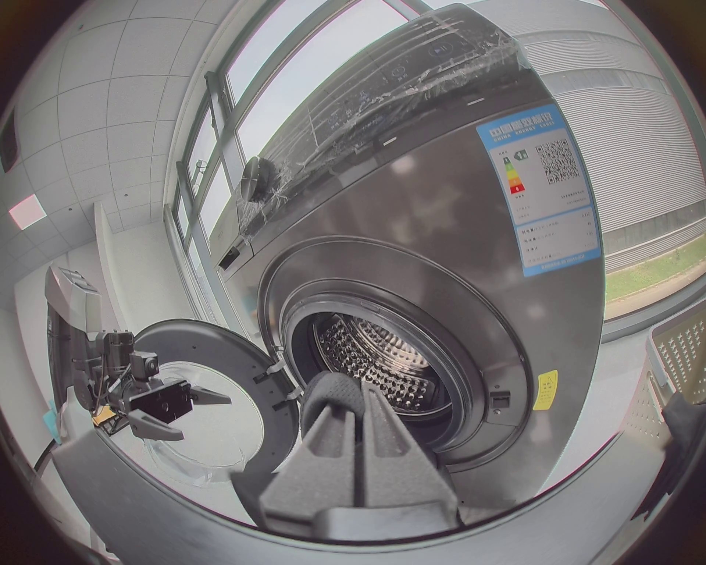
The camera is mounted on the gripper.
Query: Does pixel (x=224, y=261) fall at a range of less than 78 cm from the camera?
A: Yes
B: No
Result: A
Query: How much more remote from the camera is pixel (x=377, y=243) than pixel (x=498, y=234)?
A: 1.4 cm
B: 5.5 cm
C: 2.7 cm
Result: B
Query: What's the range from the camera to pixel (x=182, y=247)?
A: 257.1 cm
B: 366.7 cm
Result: A
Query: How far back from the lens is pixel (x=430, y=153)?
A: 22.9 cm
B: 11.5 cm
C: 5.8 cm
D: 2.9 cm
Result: B
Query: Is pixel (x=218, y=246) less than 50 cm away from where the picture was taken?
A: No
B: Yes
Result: B
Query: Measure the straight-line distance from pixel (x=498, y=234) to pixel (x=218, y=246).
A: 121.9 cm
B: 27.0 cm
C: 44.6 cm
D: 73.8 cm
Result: C
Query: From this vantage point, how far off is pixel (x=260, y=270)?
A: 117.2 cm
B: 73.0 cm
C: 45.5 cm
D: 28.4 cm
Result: D
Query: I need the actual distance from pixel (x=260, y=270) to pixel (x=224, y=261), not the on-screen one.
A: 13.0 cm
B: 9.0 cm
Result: A
